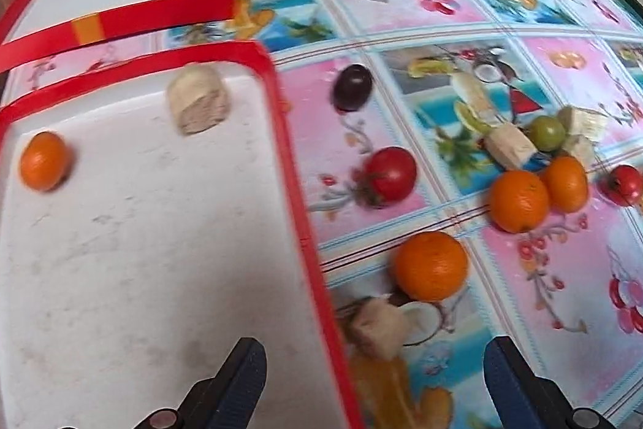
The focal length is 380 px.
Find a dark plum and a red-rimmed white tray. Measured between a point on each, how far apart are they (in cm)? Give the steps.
Dark plum: at (352, 86), depth ≈ 21.2 cm
Red-rimmed white tray: at (168, 270), depth ≈ 17.0 cm
Difference in the image plane ≈ 14.0 cm
Depth difference = 21.2 - 17.0 = 4.2 cm
Straight-line distance = sqrt(difference in the image plane^2 + depth difference^2) = sqrt(14.0^2 + 4.2^2) = 14.6 cm
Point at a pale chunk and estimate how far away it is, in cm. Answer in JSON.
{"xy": [198, 106], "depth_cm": 18.2}
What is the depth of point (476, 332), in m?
0.191
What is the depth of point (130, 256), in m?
0.168
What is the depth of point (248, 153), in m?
0.204
